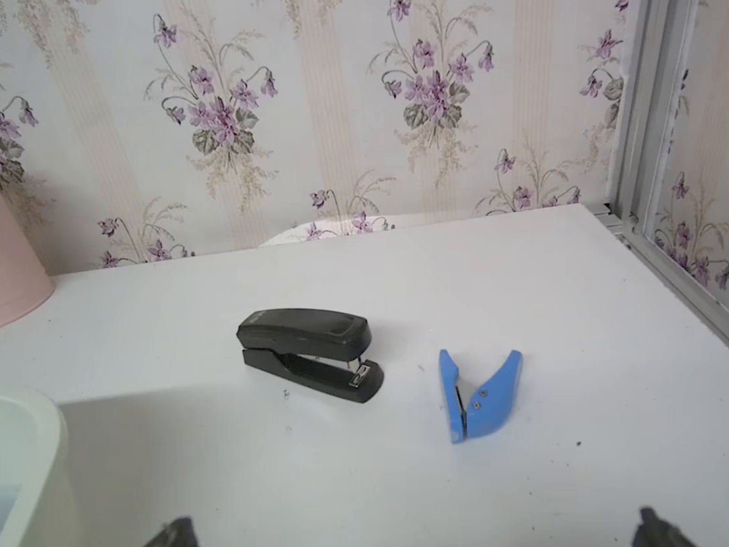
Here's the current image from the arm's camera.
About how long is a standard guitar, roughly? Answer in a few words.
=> About one metre
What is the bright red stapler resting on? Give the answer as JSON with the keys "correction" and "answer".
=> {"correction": "The stapler is black, not bright red.", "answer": "It is resting on a white surface."}
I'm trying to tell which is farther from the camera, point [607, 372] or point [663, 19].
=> My answer is point [663, 19].
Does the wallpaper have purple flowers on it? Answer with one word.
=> Yes
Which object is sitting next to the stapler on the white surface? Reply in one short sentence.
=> A blue hand tool that looks like a clip or punch is next to the stapler.
